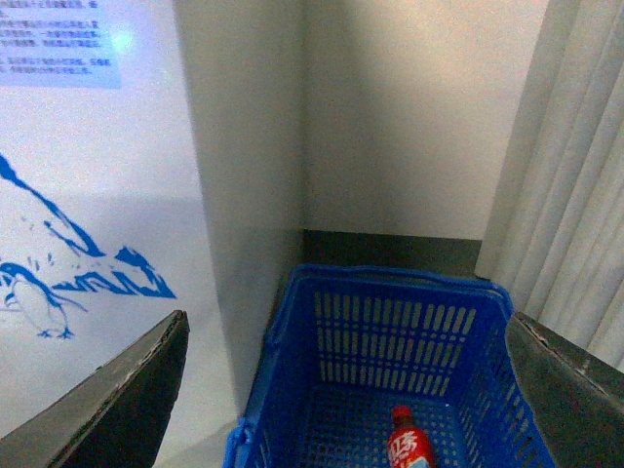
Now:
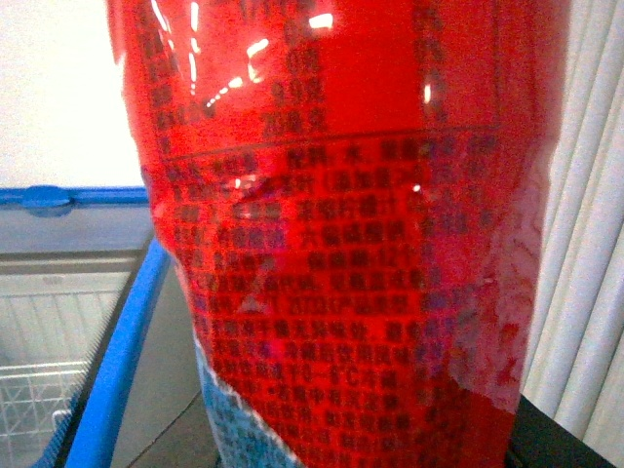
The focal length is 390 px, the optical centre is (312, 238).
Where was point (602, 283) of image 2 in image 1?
out of view
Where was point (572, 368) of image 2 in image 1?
out of view
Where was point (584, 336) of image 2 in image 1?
out of view
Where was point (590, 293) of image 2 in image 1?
out of view
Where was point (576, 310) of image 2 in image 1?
out of view
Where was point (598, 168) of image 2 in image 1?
out of view
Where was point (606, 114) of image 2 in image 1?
out of view
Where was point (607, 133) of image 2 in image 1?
out of view
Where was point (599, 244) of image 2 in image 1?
out of view
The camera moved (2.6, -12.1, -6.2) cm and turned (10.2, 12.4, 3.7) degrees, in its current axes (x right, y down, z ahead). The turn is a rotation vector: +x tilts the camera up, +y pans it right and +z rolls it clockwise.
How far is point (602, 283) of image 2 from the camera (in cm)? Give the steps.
Same point in image 1: out of view, so can't triangulate
Depth ≈ 41.7 cm
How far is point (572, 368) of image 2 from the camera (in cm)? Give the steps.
Same point in image 1: out of view, so can't triangulate
Depth ≈ 46.4 cm
